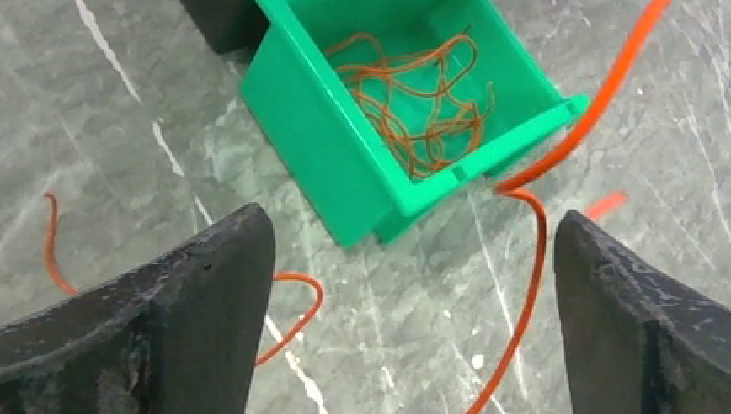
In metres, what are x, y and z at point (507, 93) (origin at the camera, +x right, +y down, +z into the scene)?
(0.087, -0.070, 0.435)

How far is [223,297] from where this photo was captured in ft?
0.40

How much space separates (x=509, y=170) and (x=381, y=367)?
0.15m

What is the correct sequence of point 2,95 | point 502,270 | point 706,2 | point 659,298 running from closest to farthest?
point 659,298
point 2,95
point 502,270
point 706,2

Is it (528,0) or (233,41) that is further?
(528,0)

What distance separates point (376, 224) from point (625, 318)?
278 mm

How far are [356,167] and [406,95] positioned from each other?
114mm

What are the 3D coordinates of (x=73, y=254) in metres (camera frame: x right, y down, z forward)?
(-0.121, 0.019, 0.321)

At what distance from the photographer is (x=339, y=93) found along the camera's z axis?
0.31m

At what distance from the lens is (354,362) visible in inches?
13.92

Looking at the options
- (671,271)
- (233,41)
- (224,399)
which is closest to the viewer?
(224,399)

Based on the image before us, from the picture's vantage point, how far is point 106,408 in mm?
83

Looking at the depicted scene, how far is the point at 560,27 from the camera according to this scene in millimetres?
517

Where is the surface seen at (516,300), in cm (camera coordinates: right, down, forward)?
(8.5, 5.2, 40.7)

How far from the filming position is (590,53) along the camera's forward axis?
521mm

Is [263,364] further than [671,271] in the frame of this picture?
No

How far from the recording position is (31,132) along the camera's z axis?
33.4cm

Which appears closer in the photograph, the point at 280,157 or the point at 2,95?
the point at 2,95

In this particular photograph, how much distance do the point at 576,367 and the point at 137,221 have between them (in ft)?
0.83

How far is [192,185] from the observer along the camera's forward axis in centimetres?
35.5

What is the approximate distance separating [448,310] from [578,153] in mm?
159

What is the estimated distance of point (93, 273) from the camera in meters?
0.32

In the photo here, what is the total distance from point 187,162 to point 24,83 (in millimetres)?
79
